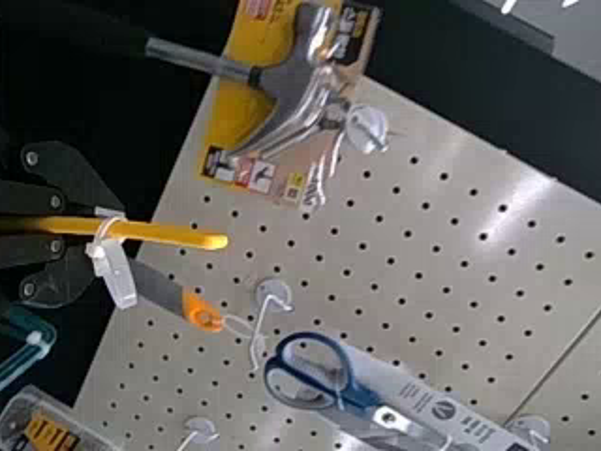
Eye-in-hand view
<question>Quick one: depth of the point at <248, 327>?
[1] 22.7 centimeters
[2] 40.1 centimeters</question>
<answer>[2] 40.1 centimeters</answer>
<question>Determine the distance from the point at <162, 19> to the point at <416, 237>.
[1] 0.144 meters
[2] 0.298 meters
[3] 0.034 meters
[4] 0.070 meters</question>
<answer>[2] 0.298 meters</answer>
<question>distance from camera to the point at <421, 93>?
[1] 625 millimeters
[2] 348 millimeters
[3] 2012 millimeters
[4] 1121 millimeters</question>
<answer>[2] 348 millimeters</answer>
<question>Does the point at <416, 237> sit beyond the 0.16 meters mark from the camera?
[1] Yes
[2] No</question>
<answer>[1] Yes</answer>
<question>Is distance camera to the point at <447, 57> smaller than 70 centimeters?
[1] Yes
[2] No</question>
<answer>[1] Yes</answer>
